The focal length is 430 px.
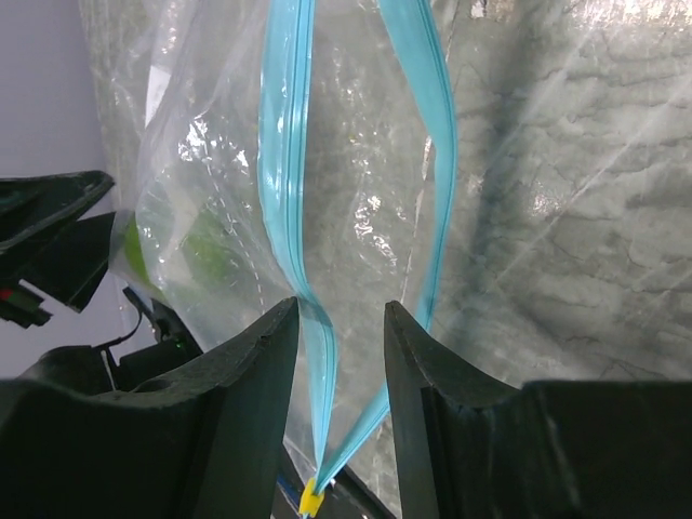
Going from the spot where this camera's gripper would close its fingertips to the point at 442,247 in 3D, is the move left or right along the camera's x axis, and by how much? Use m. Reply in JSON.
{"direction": "right", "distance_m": 0.041}

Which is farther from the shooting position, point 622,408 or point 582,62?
point 582,62

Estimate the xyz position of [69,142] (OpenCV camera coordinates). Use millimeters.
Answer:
(-360, -145, 531)

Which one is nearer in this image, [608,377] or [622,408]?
[622,408]

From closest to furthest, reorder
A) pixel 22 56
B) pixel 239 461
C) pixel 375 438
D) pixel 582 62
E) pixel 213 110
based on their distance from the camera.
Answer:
pixel 239 461
pixel 582 62
pixel 375 438
pixel 213 110
pixel 22 56

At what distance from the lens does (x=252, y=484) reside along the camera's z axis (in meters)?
0.089

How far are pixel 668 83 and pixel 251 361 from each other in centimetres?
12.1

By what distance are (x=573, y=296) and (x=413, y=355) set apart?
72mm

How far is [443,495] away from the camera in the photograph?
0.062 m

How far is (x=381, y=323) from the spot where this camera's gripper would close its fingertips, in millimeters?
67

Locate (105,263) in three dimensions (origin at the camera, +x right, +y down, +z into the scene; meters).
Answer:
(-0.176, 0.004, 0.298)

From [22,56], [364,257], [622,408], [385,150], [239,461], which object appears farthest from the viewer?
[22,56]

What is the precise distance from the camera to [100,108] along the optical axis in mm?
502

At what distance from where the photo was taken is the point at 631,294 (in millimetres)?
123

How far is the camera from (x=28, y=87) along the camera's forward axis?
0.485m

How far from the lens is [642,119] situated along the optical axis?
11.1 centimetres

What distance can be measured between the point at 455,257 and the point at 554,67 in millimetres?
73

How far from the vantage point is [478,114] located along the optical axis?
0.477ft

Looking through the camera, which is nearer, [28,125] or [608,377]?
[608,377]

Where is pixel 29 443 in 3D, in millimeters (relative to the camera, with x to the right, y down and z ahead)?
(-26, 15, 34)

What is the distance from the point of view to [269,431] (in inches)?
4.15

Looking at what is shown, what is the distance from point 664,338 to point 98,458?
138mm

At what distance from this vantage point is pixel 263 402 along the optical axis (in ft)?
0.321

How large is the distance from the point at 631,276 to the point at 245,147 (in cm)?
22.0

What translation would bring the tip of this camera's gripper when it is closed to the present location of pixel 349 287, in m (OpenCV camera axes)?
(0.003, -0.003, 0.074)

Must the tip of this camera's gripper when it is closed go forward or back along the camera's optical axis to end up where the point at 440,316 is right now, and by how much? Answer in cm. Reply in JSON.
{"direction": "forward", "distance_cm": 3.2}

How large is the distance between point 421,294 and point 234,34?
18.7 cm
